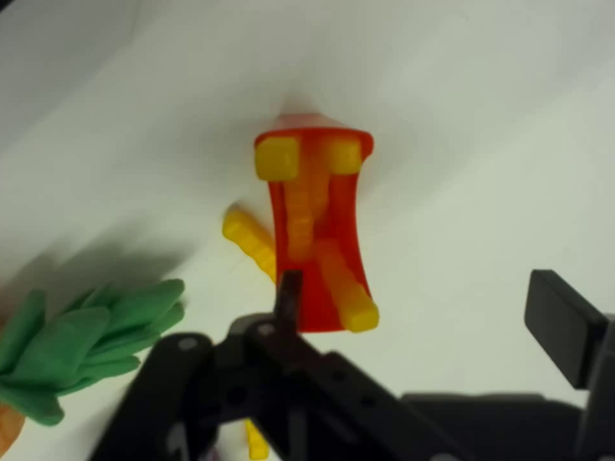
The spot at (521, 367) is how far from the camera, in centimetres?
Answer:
about 27.7 cm
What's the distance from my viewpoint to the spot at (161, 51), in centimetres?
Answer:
about 19.4 cm
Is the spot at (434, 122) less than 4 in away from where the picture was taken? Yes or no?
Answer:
no
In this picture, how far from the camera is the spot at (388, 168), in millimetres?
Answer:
about 221 mm
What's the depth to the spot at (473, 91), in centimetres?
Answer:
about 21.0 cm
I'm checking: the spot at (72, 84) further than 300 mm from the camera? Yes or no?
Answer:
no
